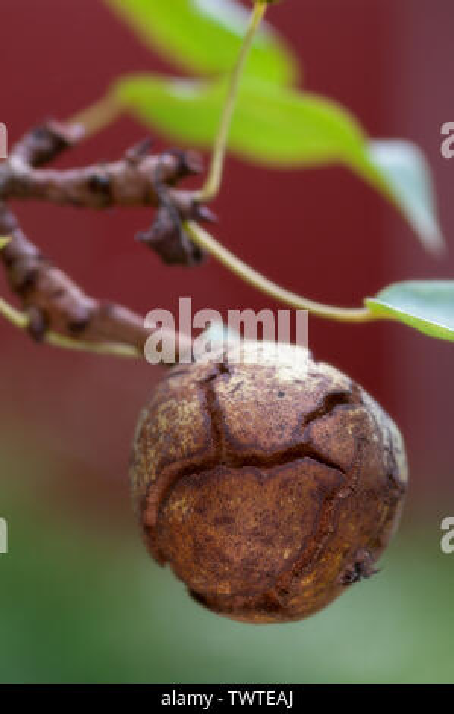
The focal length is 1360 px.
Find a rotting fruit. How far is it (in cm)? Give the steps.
Location: (267, 480)
Edge pixels: (155, 392), (374, 571)
Apparent size = sqrt((374 - 155)**2 + (571 - 392)**2) = 283 px
Real size ~ 4.6 cm
Distance from the camera = focal length * real size / apparent size = 1360 * 4.6 / 283 = 22.1 cm
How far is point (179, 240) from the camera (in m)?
0.25
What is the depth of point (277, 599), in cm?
22.2
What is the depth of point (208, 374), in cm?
22.9
